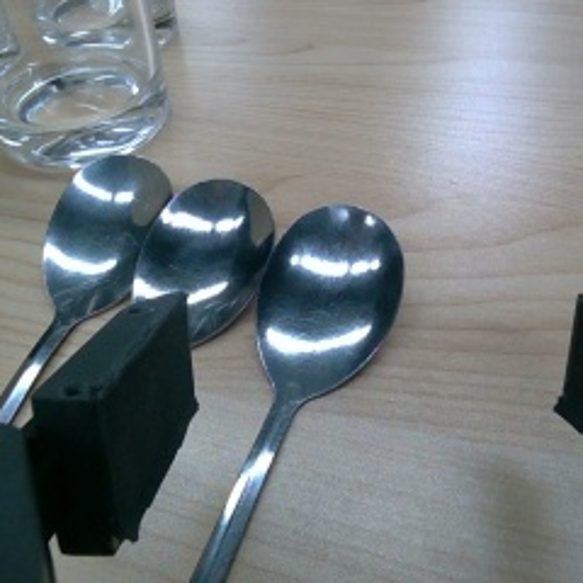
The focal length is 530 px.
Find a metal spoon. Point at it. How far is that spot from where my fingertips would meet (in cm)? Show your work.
Where the fingertips would meet: at (377, 331), depth ≈ 11.2 cm
Metal spoon: at (207, 248), depth ≈ 13.6 cm
Forward = object depth - fingertip depth = 13.6 - 11.2 = 2.4 cm
Right of the fingertips ≈ -4.2 cm
Down from the fingertips ≈ -2.0 cm
Total distance = √(forward² + right² + down²) = √(2.4² + (-4.2)² + (-2.0)²) = 5.2 cm
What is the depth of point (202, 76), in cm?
22.8
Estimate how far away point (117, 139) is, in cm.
18.8
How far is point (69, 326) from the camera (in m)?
0.14
